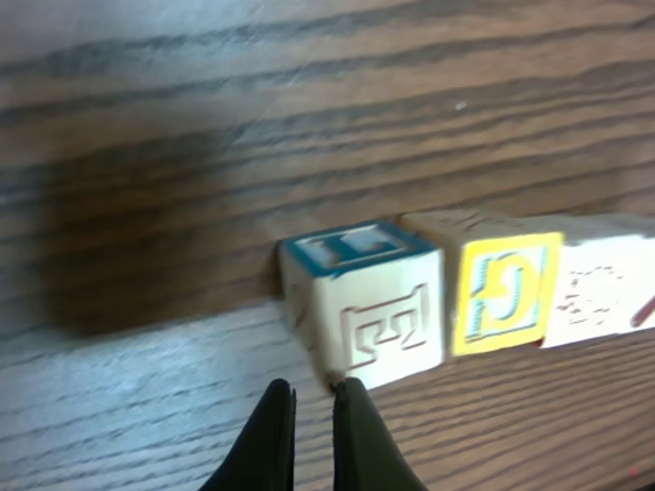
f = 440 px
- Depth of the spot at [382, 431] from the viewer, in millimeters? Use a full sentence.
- From the lens, the spot at [382, 431] is about 72 mm away.
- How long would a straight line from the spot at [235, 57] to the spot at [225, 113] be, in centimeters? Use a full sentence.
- The spot at [225, 113] lies at a distance from the spot at [235, 57] of about 1.3 cm.
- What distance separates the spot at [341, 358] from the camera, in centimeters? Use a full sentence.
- In camera coordinates, the spot at [341, 358] has a depth of 9.6 cm.
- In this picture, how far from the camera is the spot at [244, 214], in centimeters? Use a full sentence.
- From the lens, the spot at [244, 214] is about 11.1 cm away.
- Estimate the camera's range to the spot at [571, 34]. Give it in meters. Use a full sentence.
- Relative to the camera, the spot at [571, 34] sits at a depth of 0.133 m.
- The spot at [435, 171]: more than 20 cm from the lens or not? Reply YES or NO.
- NO.
